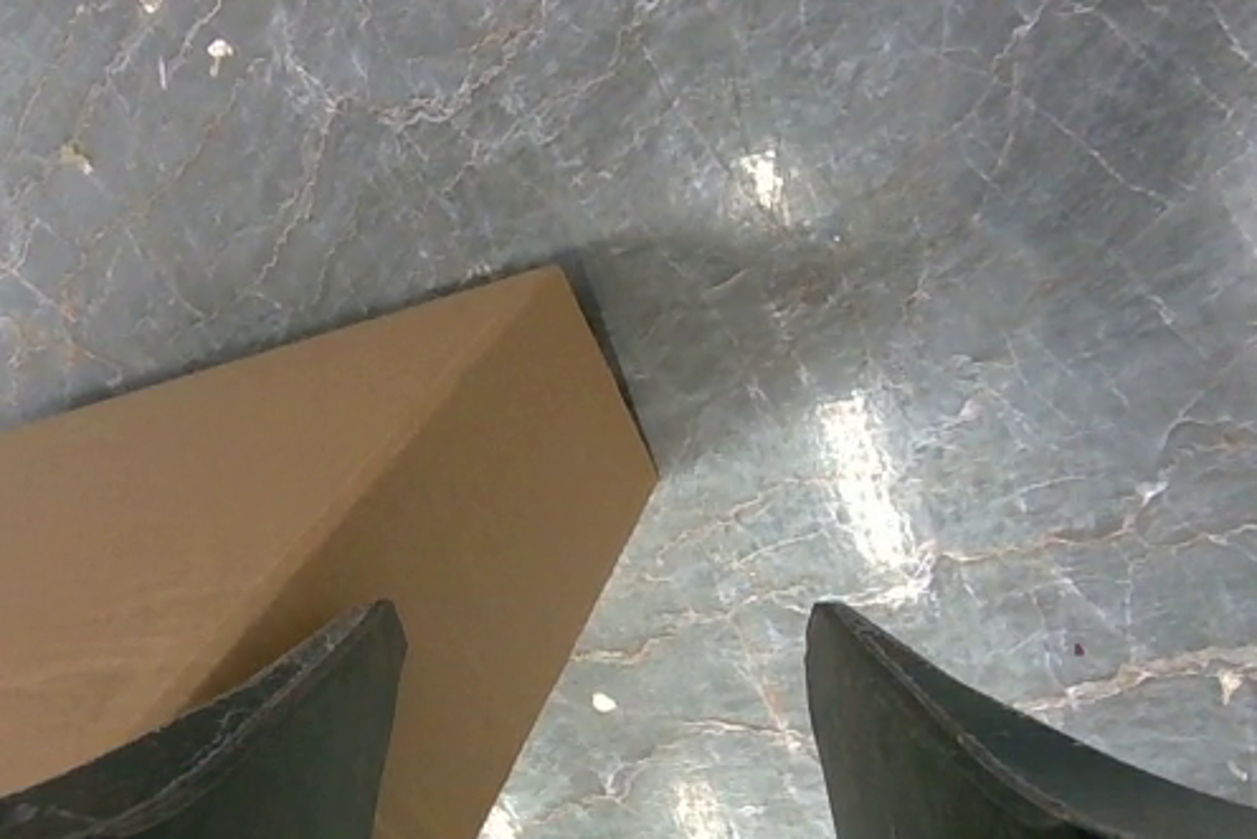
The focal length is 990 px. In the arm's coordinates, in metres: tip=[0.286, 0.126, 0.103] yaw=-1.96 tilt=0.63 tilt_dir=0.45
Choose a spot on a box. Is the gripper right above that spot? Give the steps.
Box: at (79, 576)
Going straight down, the gripper lands at: (798, 416)
Error right in the image ≈ -0.099 m
Error up in the image ≈ -0.009 m
Image right, in the arm's axes = (cos(yaw), sin(yaw)) = (cos(-1.96), sin(-1.96)) = (-0.379, -0.925)
Image up, in the arm's axes = (-sin(yaw), cos(yaw)) = (0.925, -0.379)
Move = error right * image right + error up * image up = -0.099 * (-0.379, -0.925) + (-0.009) * (0.925, -0.379) = (0.029, 0.095) m
New position = tip + move = (0.286, 0.126) + (0.029, 0.095) = (0.315, 0.221) m
Length of the move = sqrt(0.029^2 + 0.095^2) = 0.099 m
Lined up (within 0.02 m)? 0.099 >= 0.02, so no
